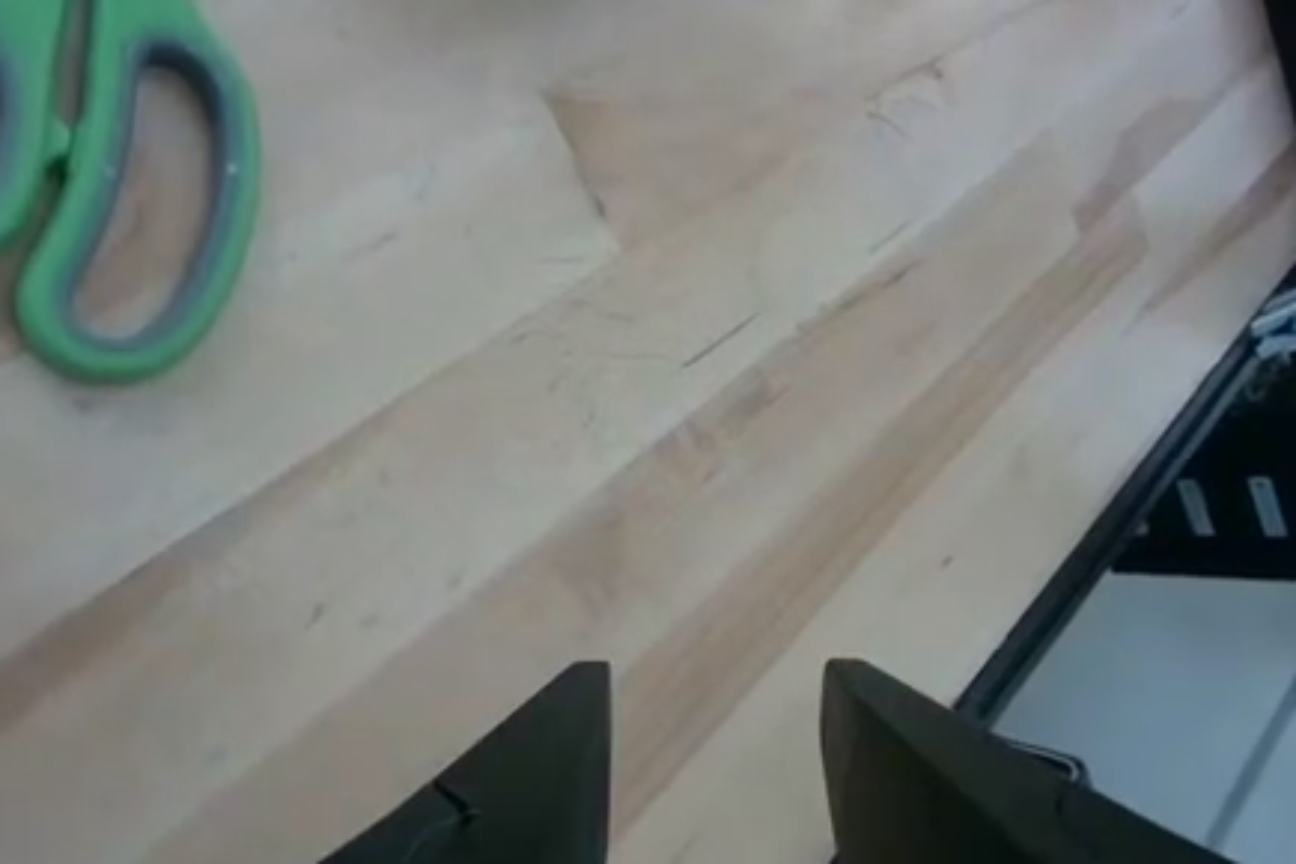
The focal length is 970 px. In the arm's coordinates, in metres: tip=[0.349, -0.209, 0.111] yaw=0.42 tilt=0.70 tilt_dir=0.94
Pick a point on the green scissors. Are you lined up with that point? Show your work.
Green scissors: at (1, 46)
Where the gripper would land if lowered vertically: (348, 604)
Error right in the picture ~ -0.062 m
Error up in the picture ~ 0.103 m
Picture right, in the arm's axes = (cos(yaw), sin(yaw)) = (cos(0.42), sin(0.42)) = (0.913, 0.408)
Picture up, in the arm's axes = (-sin(yaw), cos(yaw)) = (-0.408, 0.913)
Move = error right * picture right + error up * picture up = -0.062 * (0.913, 0.408) + 0.103 * (-0.408, 0.913) = (-0.099, 0.069) m
Target = tip + move = (0.349, -0.209) + (-0.099, 0.069) = (0.250, -0.140) m
Length of the move = sqrt((-0.099)**2 + 0.069**2) = 0.121 m
Lined up (within 0.02 m)? 0.121 >= 0.02, so no
